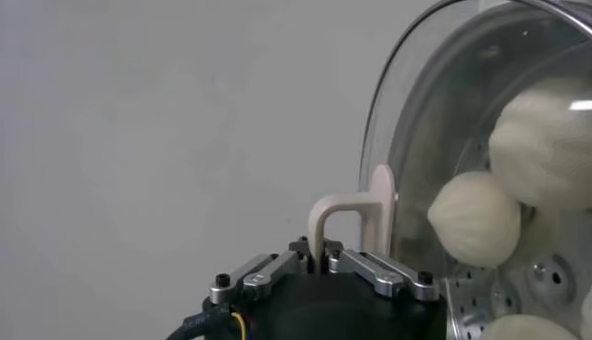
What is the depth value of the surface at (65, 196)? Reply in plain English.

Approximately 0.517 m.

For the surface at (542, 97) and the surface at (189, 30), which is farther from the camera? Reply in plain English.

The surface at (189, 30) sits farther back.

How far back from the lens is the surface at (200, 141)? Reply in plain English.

About 0.499 m.

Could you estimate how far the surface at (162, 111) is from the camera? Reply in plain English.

Somewhere near 0.495 m.

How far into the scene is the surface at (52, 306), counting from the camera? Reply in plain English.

Roughly 0.540 m from the viewpoint.

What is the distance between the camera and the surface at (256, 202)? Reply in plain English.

Looks like 0.512 m.

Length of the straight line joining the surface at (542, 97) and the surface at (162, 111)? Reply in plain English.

That's roughly 0.485 m.

